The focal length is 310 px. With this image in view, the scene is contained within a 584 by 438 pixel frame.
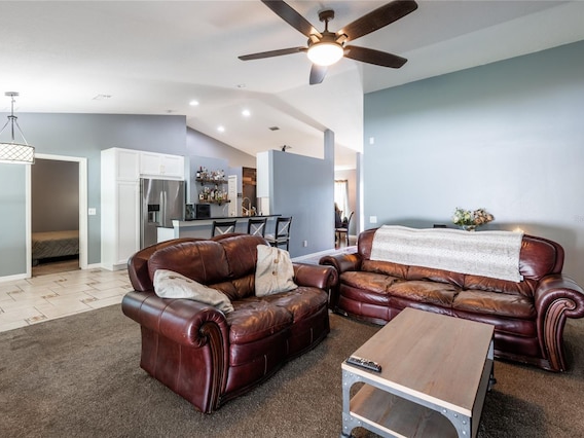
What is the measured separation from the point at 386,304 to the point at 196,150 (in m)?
7.57

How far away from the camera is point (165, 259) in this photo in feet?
7.26

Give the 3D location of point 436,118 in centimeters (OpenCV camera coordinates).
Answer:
(223, -155, 481)

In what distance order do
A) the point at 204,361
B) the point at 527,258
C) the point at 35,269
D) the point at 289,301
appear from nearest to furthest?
1. the point at 204,361
2. the point at 289,301
3. the point at 527,258
4. the point at 35,269

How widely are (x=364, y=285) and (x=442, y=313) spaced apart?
741 millimetres

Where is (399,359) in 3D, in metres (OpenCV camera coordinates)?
(0.56, 0.73, 1.61)

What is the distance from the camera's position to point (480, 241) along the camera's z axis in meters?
3.18

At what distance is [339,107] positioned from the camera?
6.44 metres

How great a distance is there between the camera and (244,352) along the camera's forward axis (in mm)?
1906

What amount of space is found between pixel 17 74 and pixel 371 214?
5.19m

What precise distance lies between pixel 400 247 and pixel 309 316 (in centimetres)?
160

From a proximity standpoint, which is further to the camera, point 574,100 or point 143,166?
point 143,166

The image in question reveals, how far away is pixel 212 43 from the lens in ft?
11.0

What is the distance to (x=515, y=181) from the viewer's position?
14.0 ft

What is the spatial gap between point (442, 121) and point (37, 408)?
218 inches

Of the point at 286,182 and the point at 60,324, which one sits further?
the point at 286,182

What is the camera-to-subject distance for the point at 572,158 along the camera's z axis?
3.94 meters

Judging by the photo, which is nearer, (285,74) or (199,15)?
(199,15)

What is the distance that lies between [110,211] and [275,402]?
5.26m

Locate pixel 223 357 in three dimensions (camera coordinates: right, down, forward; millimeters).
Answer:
(-413, 830, 1821)

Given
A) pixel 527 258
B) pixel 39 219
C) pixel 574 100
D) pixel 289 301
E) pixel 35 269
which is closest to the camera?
pixel 289 301

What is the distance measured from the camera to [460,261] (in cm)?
319

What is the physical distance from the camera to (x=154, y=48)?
3264 millimetres
